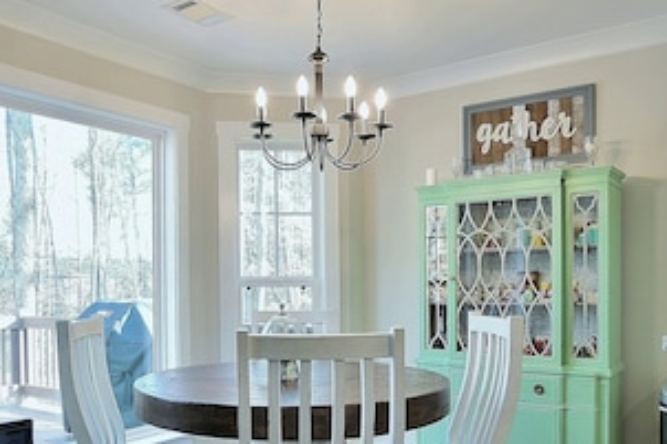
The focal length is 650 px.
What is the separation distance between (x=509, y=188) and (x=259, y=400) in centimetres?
196

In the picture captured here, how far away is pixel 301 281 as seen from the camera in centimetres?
396

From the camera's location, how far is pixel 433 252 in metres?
3.61

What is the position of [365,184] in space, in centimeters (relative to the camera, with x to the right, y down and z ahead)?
(19, -22, 415)

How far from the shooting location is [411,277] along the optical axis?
396 cm

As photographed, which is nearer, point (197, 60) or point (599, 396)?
point (599, 396)

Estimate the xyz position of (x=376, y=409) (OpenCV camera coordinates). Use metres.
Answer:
(0.12, 0.53, 1.80)

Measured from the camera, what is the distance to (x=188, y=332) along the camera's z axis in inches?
139

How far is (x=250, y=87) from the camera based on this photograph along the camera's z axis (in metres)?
3.92

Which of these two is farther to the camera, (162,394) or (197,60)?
(197,60)

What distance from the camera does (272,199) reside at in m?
3.97

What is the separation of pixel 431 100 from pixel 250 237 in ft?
4.42

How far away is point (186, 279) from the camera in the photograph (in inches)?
140

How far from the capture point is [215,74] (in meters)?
3.82

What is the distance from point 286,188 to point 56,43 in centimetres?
153

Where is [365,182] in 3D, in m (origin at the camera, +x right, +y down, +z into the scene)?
(0.19, -0.23, 4.15)

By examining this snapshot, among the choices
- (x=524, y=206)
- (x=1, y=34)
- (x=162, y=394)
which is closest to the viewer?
(x=162, y=394)

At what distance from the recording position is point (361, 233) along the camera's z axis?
4.13 meters

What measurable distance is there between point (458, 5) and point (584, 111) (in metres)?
0.95

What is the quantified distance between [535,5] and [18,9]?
7.51ft

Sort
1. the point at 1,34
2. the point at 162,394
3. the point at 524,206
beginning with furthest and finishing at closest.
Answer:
the point at 524,206 → the point at 1,34 → the point at 162,394

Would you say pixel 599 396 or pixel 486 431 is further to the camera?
pixel 599 396

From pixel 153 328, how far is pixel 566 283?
2160 millimetres
